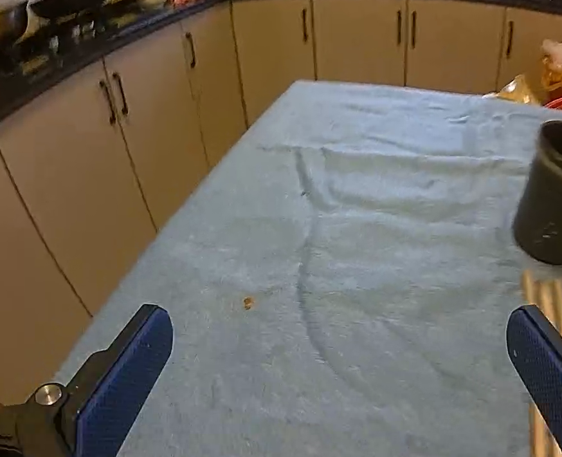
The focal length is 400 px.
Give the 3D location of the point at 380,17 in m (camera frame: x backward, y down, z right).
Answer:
(-1.283, -0.780, 0.353)

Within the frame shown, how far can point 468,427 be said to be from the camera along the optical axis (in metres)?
0.196

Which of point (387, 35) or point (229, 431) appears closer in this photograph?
point (229, 431)

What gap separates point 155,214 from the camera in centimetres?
129.2

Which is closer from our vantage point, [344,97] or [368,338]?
[368,338]

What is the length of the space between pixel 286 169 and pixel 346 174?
0.066 m

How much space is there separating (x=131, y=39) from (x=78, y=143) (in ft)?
1.140

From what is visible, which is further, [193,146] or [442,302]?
[193,146]

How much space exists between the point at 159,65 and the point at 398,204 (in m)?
1.059

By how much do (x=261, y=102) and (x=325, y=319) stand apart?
157.7 cm

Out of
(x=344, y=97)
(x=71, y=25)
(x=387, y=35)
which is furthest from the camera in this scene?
(x=387, y=35)

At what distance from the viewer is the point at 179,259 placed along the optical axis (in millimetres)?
336

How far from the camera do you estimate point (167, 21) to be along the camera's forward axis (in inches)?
44.51

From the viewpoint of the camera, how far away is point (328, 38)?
1.412 meters

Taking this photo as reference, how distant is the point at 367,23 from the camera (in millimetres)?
1318

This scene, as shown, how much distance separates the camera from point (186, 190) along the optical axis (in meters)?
1.454

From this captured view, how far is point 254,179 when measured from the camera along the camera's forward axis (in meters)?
0.418

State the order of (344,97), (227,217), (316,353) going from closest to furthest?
(316,353)
(227,217)
(344,97)

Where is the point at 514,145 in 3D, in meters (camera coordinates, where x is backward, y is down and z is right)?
(-0.420, -0.099, 0.286)

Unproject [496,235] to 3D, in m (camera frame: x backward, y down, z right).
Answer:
(-0.312, 0.009, 0.189)

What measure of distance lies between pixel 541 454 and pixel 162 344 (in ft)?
0.716

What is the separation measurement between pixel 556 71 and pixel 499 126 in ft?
2.813

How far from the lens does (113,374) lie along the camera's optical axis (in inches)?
3.22
